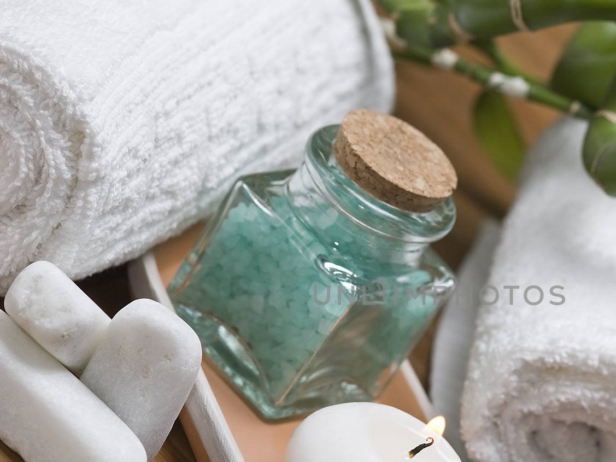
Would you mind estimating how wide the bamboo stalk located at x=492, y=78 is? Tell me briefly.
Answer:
About 0.3 inches, judging by the image.
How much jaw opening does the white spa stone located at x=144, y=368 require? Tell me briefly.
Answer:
I'd put it at 1.0 inches.
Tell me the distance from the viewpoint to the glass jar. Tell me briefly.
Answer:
Close to 13.2 inches.
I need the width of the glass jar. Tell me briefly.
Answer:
Just about 2.6 inches.
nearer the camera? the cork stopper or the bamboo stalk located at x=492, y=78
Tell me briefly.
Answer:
The cork stopper, it seems.
